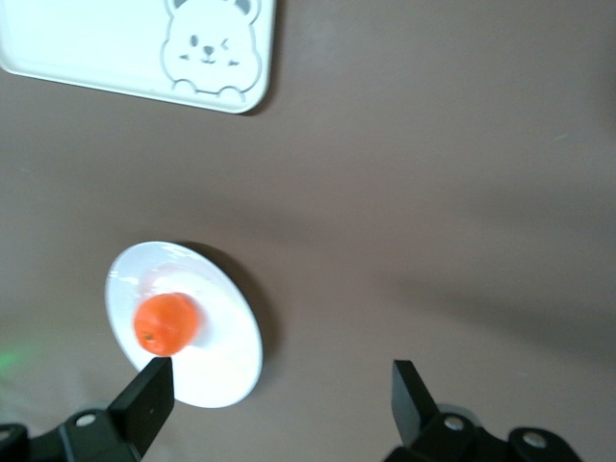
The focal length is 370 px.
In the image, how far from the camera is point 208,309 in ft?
1.50

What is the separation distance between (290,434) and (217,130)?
382 mm

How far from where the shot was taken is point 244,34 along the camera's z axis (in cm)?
34.3

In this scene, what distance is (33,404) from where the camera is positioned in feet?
2.32

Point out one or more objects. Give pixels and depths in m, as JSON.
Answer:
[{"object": "orange", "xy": [166, 324], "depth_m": 0.422}, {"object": "plate", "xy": [226, 361], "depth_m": 0.466}]

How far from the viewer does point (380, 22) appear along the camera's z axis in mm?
300

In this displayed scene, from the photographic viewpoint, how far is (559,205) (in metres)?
0.29

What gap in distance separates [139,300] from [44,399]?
406 millimetres

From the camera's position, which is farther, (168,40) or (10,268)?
(10,268)

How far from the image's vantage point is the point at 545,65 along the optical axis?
269 mm

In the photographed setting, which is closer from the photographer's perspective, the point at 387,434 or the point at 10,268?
the point at 387,434

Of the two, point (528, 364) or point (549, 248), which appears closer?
point (549, 248)

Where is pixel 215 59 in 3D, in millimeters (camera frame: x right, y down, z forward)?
(-93, -169, 360)

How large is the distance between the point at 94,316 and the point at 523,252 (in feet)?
1.86

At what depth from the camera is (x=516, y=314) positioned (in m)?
0.33

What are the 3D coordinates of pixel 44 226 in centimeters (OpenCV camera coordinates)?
(-38.6, -0.9, 53.6)

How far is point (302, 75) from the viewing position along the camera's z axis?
1.103 feet

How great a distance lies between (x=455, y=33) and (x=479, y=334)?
0.853ft
